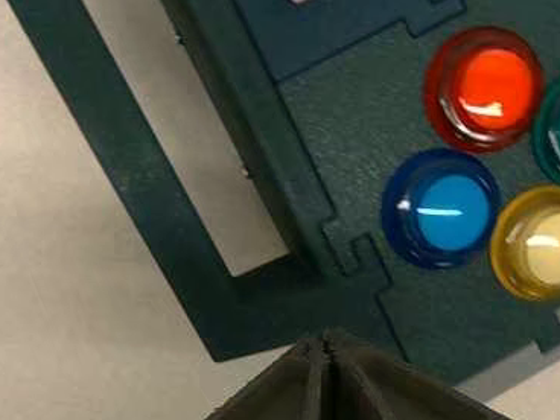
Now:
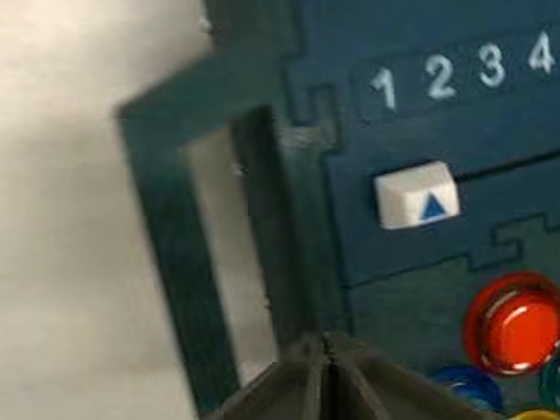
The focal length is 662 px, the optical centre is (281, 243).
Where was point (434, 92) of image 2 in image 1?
out of view
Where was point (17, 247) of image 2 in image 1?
hidden
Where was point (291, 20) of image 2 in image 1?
out of view
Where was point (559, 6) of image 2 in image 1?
out of view
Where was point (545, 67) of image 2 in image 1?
out of view
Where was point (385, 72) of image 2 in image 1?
out of view
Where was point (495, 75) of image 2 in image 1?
out of view
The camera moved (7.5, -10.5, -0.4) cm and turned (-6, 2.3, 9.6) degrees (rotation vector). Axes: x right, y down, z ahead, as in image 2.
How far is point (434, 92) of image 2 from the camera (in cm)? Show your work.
Same point in image 1: out of view, so can't triangulate
Depth by eye ≈ 17.3 cm
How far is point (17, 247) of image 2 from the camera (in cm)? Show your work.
Same point in image 1: hidden, so can't triangulate
Depth by eye ≈ 24.2 cm
